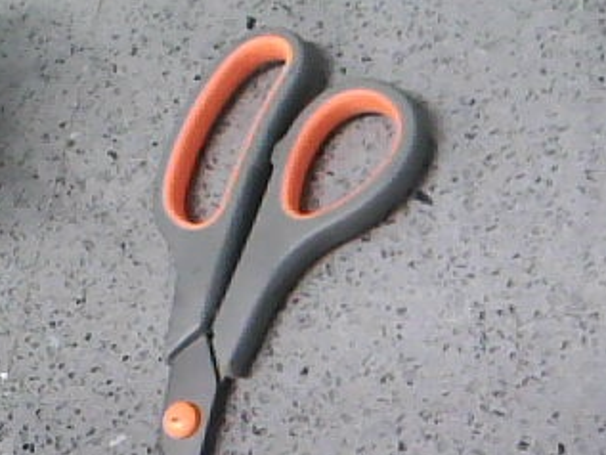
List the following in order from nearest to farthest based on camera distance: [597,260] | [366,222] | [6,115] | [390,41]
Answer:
1. [597,260]
2. [366,222]
3. [390,41]
4. [6,115]

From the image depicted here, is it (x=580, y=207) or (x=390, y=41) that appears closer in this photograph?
(x=580, y=207)

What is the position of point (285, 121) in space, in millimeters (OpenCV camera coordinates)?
(-5, -31, 276)

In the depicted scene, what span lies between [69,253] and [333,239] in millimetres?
89

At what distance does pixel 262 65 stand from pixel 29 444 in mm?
133

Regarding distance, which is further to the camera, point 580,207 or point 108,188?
point 108,188

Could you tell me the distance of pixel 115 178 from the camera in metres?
0.302

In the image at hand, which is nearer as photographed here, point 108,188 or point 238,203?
point 238,203

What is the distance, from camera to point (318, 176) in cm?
27.5

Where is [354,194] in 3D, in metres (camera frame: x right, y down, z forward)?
(0.014, -0.009, 0.256)

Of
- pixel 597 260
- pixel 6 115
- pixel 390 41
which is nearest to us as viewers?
pixel 597 260

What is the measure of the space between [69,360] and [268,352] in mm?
63

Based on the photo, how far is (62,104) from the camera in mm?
324

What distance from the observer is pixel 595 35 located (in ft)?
0.854

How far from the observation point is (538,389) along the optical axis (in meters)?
0.223

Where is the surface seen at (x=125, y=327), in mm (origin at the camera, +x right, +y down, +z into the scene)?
(-52, 29, 276)

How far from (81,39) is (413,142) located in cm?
13.8

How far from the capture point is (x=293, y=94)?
0.908 ft

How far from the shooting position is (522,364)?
8.96 inches

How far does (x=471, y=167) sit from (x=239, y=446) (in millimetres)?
98

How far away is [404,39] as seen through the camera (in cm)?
28.5

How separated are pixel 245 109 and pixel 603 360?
0.135m

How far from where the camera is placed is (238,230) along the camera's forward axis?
265mm
